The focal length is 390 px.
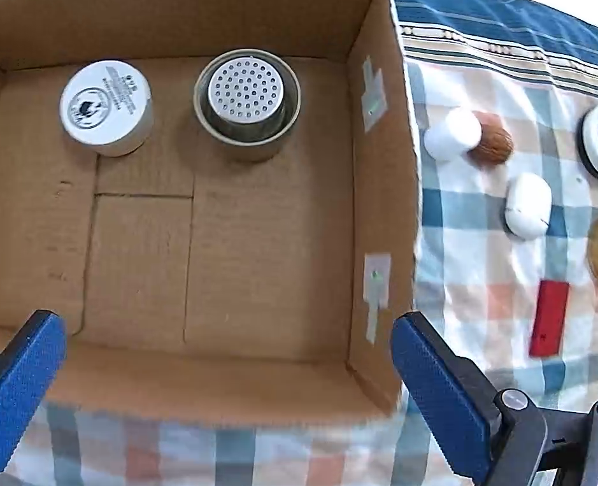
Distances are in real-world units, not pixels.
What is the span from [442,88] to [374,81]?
0.106 meters

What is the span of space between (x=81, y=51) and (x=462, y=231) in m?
0.347

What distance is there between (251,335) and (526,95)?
12.77 inches

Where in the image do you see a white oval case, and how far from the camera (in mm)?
(528, 206), 294 mm

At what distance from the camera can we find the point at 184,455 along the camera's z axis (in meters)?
0.267

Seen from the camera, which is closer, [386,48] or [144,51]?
[386,48]

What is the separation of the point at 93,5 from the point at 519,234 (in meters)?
0.379

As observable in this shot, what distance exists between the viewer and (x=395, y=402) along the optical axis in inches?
7.12

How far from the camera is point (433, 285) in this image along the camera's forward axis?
0.972ft

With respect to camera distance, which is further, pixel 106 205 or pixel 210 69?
pixel 106 205

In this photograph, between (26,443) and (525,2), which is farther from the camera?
(525,2)

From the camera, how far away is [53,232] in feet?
0.883

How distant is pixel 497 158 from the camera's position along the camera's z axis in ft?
0.971

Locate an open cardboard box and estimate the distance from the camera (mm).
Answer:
[383, 164], 228 mm

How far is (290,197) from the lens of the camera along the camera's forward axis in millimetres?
290

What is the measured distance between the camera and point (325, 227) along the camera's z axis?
0.953 feet

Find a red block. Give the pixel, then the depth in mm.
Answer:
(550,327), 302 mm

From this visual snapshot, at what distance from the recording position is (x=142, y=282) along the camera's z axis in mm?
276

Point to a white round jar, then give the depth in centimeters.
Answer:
[106, 107], 24.3 centimeters

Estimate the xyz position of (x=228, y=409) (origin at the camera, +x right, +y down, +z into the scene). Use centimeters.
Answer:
(-3.2, 8.5, 18.3)

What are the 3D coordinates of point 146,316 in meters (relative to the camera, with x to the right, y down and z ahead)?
(-0.111, 0.057, 0.274)
